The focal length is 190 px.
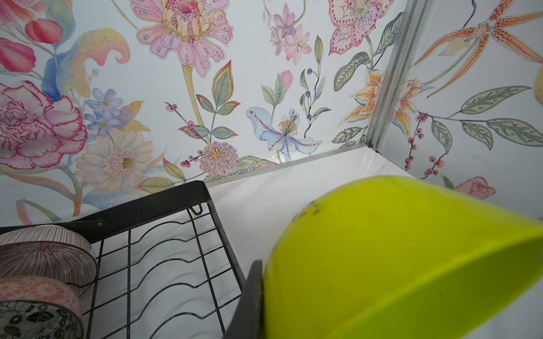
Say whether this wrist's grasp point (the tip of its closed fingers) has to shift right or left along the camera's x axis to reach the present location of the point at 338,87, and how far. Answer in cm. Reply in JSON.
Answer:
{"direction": "right", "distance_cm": 17.6}

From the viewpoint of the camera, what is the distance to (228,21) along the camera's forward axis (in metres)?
0.33

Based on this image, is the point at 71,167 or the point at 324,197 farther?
the point at 71,167

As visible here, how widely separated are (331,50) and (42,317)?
1.840ft

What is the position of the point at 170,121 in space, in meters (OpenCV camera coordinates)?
(-0.195, -0.081, 0.379)

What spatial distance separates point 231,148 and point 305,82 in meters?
0.23

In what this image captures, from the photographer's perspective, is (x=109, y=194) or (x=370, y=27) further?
(x=370, y=27)

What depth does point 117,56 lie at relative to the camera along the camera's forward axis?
11.89 inches

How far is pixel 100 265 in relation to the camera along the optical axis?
0.852 feet

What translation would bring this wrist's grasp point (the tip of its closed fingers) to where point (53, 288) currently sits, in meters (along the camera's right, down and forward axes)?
(-0.201, 0.058, 0.084)

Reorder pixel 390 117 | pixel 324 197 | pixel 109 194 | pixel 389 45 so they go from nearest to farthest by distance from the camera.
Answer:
pixel 324 197 → pixel 109 194 → pixel 389 45 → pixel 390 117

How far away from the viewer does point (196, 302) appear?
22.8 cm

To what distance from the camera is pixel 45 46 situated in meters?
0.27

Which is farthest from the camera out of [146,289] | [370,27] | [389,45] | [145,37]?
[389,45]

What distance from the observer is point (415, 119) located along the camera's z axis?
48.8cm

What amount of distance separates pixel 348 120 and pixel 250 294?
0.56m

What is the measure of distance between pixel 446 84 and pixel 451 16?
0.12 m

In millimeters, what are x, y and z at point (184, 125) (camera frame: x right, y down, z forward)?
(-173, -77, 392)

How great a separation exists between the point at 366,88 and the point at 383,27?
126mm

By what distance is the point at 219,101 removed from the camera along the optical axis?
1.302 ft

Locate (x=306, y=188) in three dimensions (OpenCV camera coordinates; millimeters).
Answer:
(81, 48, 415)

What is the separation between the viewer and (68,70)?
0.945ft

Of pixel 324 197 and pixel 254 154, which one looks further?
pixel 254 154

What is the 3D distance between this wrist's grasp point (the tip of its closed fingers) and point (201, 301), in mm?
187

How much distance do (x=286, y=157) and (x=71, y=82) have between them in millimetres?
436

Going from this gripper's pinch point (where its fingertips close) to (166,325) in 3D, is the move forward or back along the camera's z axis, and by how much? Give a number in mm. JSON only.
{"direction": "forward", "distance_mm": 117}

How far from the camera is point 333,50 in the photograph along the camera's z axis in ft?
1.41
